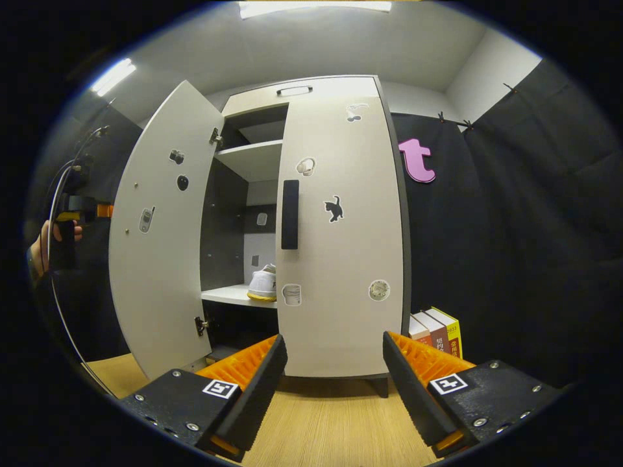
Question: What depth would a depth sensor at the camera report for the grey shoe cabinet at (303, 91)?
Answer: roughly 52.3 cm

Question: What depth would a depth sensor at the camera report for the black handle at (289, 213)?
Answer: roughly 39.1 cm

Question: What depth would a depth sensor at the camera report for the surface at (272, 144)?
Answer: roughly 52.9 cm

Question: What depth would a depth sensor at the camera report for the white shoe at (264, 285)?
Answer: roughly 44.8 cm

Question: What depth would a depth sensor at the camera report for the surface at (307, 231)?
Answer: roughly 43.8 cm

